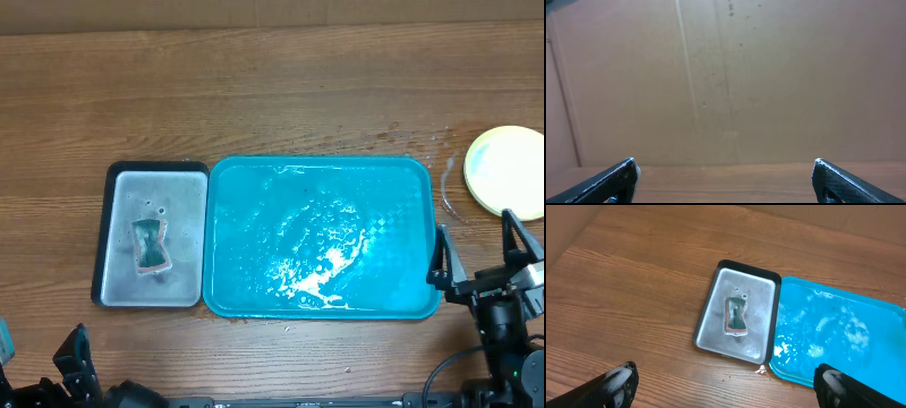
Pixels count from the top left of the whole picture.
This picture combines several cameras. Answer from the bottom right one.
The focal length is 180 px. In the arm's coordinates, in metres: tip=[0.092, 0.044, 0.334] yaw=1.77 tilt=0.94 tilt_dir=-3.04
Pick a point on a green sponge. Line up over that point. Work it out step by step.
Green sponge: at (736, 315)
Spot straight below the gripper: (704, 394)
Gap right in the picture ~ 0.070 m
Gap up in the picture ~ 0.183 m
Picture right, in the arm's axes = (cos(yaw), sin(yaw)) = (cos(1.77), sin(1.77)) = (-0.198, 0.980)
Picture up, in the arm's axes = (-sin(yaw), cos(yaw)) = (-0.980, -0.198)
Move = gap right * picture right + gap up * picture up = 0.070 * (-0.198, 0.980) + 0.183 * (-0.980, -0.198) = (-0.193, 0.032) m
Goal = tip + move = (0.092, 0.044) + (-0.193, 0.032) = (-0.101, 0.076) m
Distance to move = sqrt((-0.193)**2 + 0.032**2) = 0.196 m
Lined up before moving (within 0.02 m)? 0.196 >= 0.02, so no
